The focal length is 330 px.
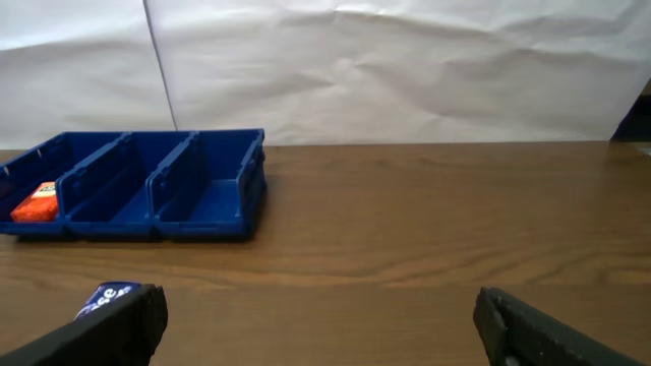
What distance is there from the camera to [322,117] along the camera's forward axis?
1.848 feet

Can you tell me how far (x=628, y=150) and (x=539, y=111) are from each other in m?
0.169

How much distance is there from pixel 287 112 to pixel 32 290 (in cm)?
39.6

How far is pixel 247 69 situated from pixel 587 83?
546 millimetres

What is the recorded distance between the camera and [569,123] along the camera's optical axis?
1.868 feet

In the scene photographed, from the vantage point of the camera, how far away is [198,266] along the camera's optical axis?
0.348 meters

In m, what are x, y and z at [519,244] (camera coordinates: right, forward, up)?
(0.215, 0.365, -0.064)

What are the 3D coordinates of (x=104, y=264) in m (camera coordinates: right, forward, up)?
(-0.235, 0.354, -0.084)

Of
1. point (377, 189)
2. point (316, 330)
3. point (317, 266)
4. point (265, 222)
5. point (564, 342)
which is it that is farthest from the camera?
point (377, 189)

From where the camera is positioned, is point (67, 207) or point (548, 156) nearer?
point (67, 207)

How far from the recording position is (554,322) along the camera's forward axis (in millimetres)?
72

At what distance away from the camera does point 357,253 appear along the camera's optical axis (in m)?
0.358

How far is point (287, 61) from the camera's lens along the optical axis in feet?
1.701

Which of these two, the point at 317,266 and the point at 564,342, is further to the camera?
the point at 317,266

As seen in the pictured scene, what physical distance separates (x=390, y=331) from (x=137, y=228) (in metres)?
0.280

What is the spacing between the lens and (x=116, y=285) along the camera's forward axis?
30.2 centimetres

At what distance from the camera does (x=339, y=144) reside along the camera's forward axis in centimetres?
60.5
